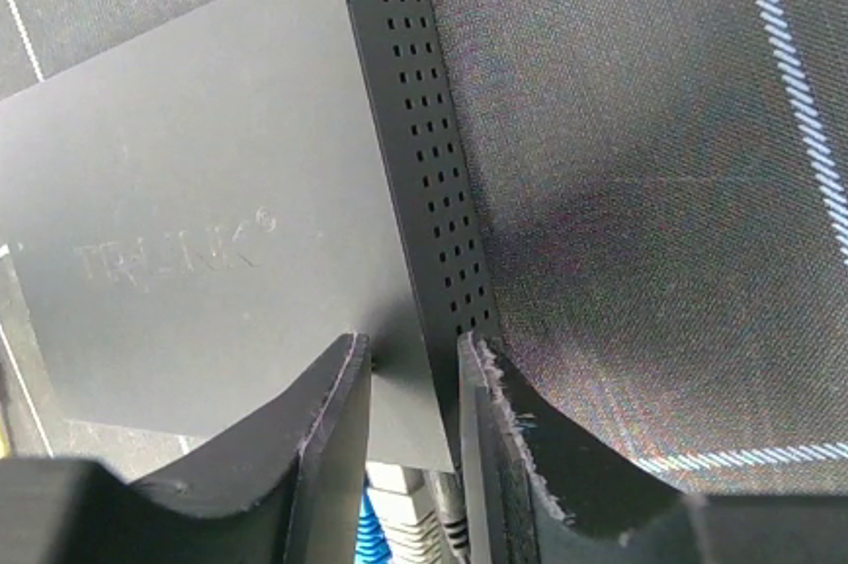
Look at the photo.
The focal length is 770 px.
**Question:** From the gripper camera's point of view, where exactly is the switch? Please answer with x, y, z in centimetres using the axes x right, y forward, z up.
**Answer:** (-4.9, 17.3, 0.4)

